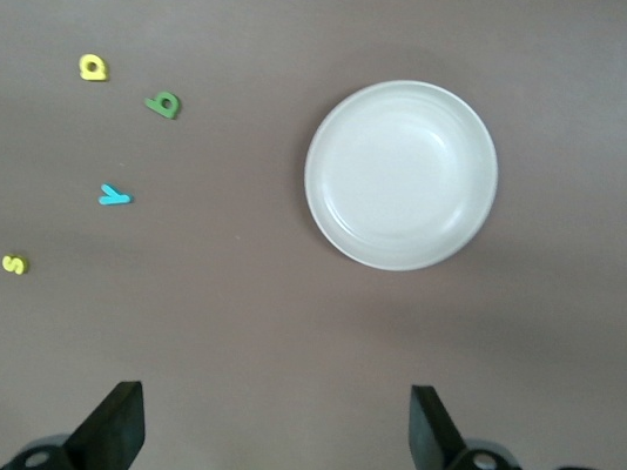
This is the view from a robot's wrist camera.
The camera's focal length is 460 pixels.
Operator: What's the camera's distance to the beige plate at (402, 175), in cm? Round it.
Robot: 49
Operator: Pixel (481, 458) vs pixel (262, 133): is the first one nearer the camera?
Robot: Yep
Operator: Distance of pixel (269, 230) from the lens, in cm? Round it.
Robot: 52
Operator: Could you estimate how far pixel (546, 403) is from the camera, in cm? Round it.
Robot: 56
Operator: Estimate depth: pixel (496, 32). Answer in cm. Round it.
Robot: 46
Operator: What is the depth value of pixel (18, 467), in cm? Round it.
Robot: 10
Operator: How far off is pixel (517, 228) from whoever took this picture, in cm? Round it.
Robot: 51
Operator: Straight-line distance, pixel (269, 230) to the beige plate at (402, 175), in cm? Round it.
Robot: 16
